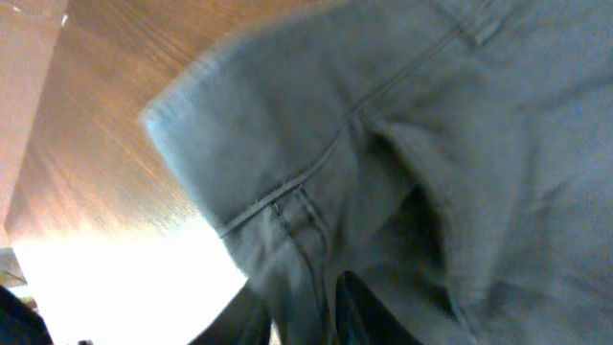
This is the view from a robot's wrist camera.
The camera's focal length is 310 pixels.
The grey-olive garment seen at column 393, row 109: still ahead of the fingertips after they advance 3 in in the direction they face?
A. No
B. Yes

B

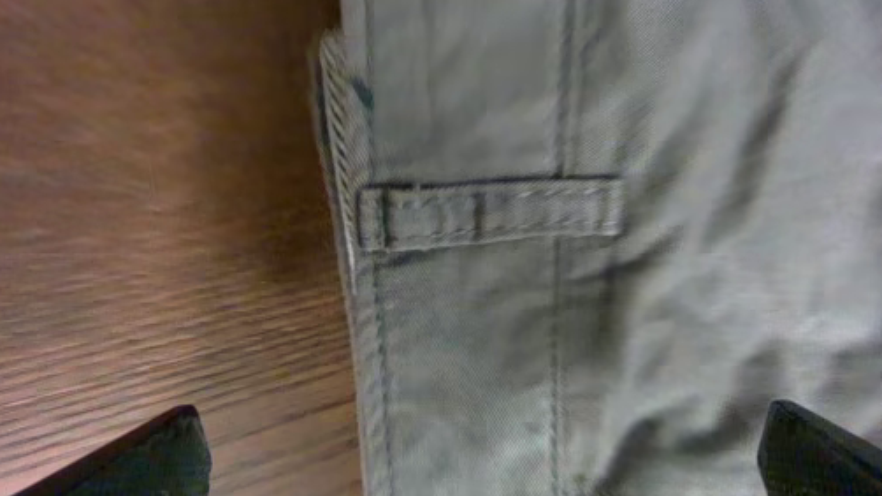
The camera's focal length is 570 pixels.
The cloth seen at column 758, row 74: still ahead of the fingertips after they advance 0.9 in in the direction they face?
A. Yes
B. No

A

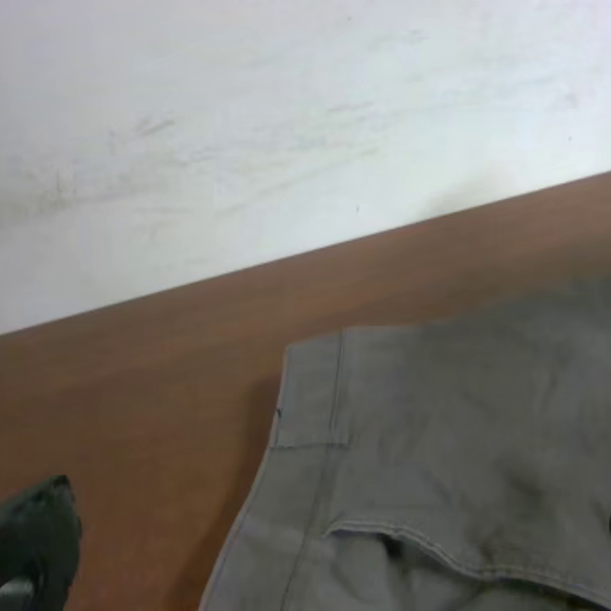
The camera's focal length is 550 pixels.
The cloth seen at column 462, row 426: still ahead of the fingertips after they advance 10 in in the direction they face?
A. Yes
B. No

B

